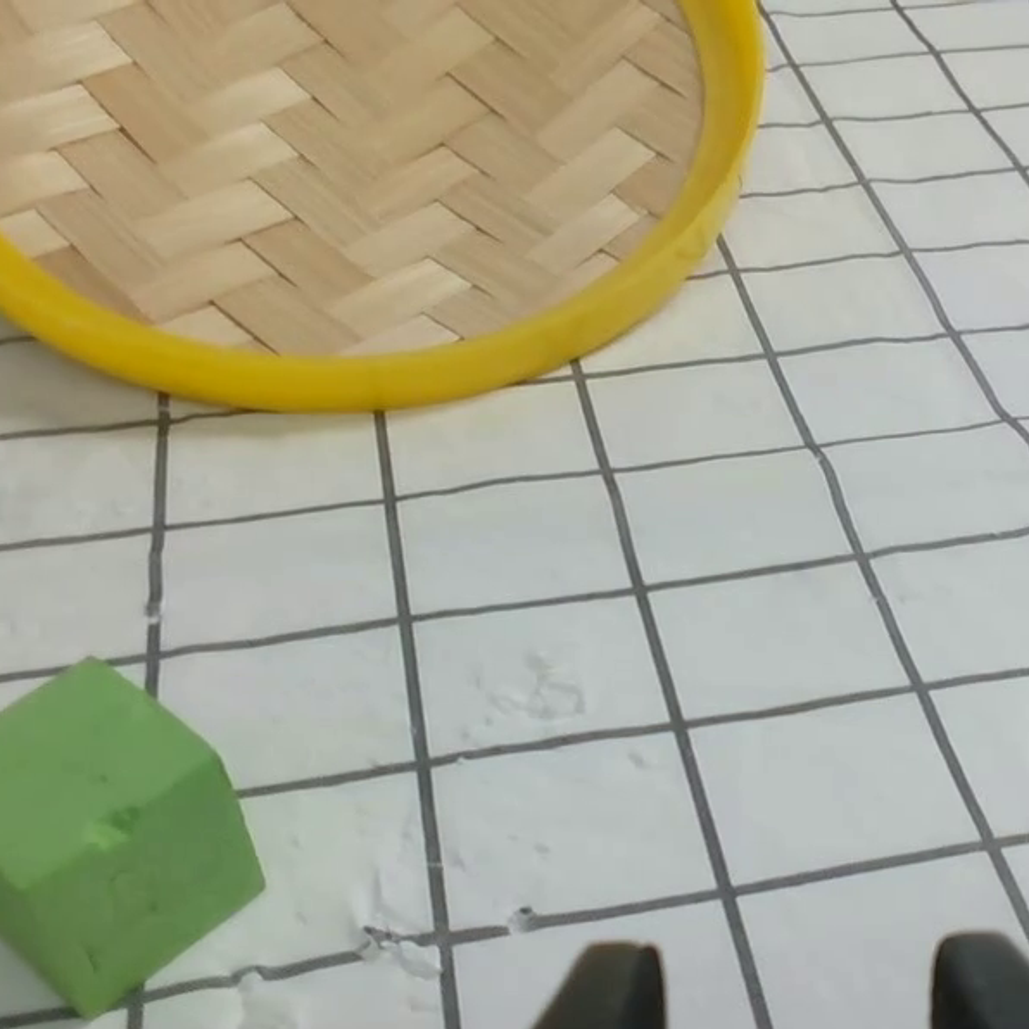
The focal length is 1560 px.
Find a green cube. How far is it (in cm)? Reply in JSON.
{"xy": [71, 800], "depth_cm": 23.2}
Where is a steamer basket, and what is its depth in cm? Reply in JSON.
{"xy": [309, 204], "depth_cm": 40.3}
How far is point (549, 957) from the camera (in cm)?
25.6
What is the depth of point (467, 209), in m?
0.408
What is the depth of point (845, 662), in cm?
30.8
